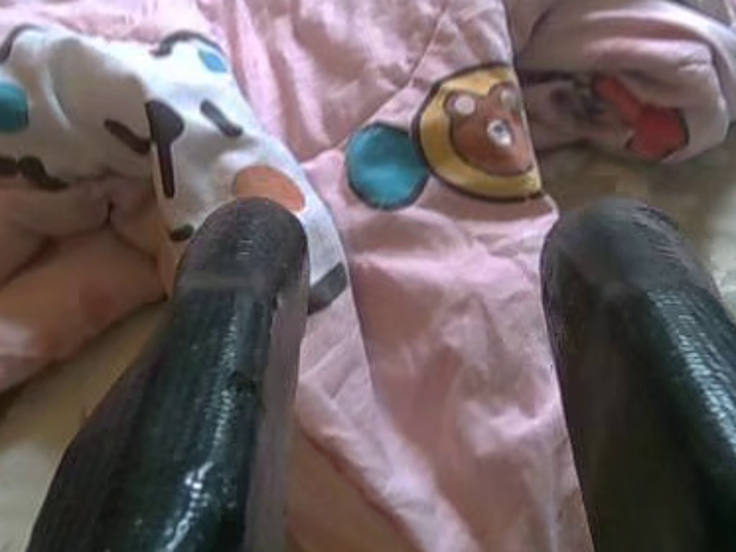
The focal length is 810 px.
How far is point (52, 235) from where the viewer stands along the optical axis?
32.7 centimetres

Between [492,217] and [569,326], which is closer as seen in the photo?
[569,326]

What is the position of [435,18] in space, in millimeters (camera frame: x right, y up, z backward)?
(31, 119, -356)

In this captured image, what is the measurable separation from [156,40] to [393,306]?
0.165 meters

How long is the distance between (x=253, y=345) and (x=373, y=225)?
0.858 feet

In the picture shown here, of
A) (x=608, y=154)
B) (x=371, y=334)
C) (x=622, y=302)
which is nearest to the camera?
(x=622, y=302)

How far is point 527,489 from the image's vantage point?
28.9cm

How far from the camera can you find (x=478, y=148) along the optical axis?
33.3cm

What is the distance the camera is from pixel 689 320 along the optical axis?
0.069 m

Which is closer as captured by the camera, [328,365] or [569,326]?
[569,326]

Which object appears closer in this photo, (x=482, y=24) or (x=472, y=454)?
(x=472, y=454)

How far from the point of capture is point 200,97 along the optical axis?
0.996ft

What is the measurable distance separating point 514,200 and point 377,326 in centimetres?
8.0

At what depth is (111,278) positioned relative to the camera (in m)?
0.333

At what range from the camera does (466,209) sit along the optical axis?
33.3 cm

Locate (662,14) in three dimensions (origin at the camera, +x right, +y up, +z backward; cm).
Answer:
(14.6, 13.0, -38.2)

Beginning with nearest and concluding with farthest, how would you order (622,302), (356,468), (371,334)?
(622,302) → (356,468) → (371,334)

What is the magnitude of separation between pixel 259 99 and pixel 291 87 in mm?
17

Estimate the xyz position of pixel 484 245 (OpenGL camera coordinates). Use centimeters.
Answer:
(4.8, 1.3, -32.6)

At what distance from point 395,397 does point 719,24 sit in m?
0.276

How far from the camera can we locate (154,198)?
0.313 meters

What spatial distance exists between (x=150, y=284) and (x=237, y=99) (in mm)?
88

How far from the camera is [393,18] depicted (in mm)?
369
